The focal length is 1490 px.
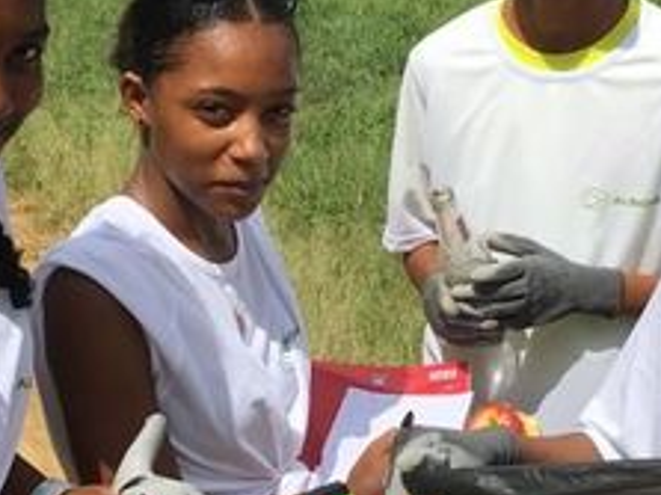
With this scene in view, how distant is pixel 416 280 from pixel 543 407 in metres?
0.28

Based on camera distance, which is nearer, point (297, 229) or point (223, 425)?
point (223, 425)

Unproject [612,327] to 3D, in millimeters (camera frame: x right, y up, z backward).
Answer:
(407, -116, -2154)

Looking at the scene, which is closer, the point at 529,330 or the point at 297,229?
the point at 529,330

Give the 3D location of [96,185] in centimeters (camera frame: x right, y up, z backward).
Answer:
(-96, 26, -616)

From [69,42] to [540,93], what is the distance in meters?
6.73

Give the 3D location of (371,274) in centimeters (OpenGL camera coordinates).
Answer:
(14, -9, -485)

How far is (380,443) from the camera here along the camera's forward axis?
1829mm

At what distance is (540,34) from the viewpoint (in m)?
2.12

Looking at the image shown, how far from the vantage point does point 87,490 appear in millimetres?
1559

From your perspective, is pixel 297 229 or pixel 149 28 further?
pixel 297 229

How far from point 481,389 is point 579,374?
16 cm

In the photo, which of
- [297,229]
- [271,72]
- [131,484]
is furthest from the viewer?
[297,229]

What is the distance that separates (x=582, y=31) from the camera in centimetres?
210

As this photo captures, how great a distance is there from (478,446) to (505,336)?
0.62 meters

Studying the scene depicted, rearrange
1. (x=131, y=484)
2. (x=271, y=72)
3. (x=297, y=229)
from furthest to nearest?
(x=297, y=229) → (x=271, y=72) → (x=131, y=484)

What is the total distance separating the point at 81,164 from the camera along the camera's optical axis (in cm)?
637

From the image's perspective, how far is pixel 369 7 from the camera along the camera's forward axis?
930 cm

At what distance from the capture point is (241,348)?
5.79 ft

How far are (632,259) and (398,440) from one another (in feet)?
2.12

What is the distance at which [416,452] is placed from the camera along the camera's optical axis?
5.03 ft

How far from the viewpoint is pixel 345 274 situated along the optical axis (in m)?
4.86

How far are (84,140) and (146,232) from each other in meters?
5.02
